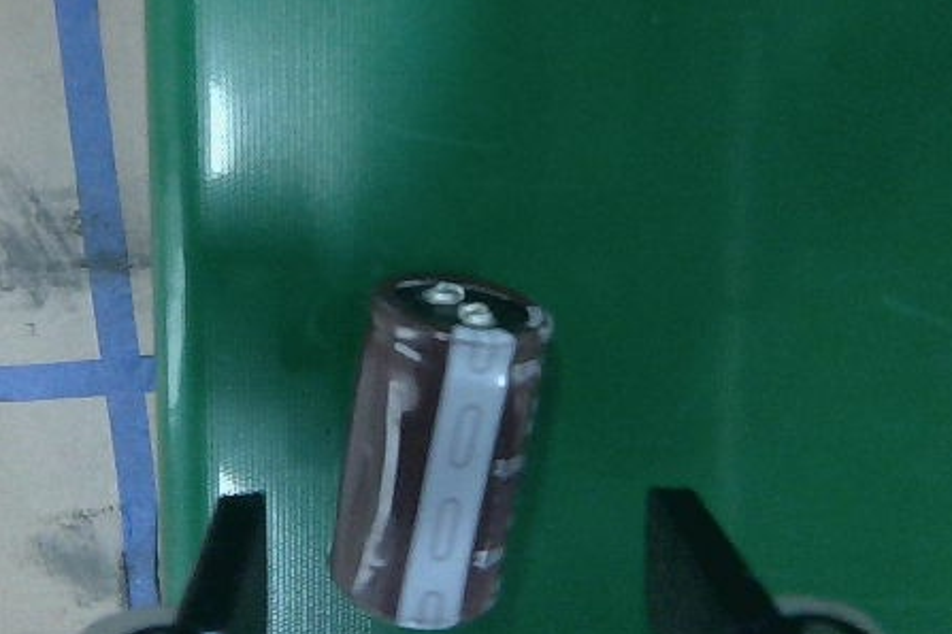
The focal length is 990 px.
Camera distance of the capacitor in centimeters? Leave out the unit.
16.0
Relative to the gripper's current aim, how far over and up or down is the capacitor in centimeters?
0.1 to the left; 2.1 up
